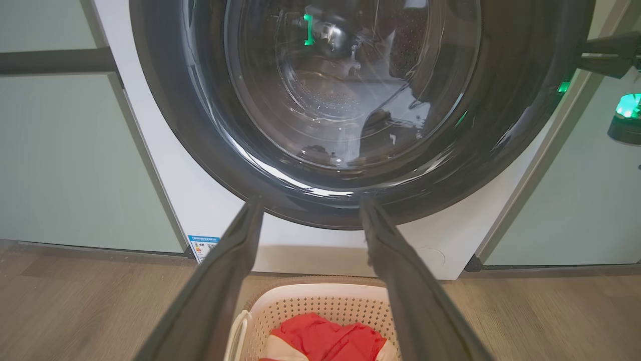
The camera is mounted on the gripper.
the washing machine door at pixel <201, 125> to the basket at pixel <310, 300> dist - 0.354m
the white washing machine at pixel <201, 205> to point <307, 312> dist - 0.285m
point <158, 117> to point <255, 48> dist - 0.175m
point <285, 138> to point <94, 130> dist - 0.295m
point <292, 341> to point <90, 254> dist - 0.614m
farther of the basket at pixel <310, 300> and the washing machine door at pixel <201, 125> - The basket
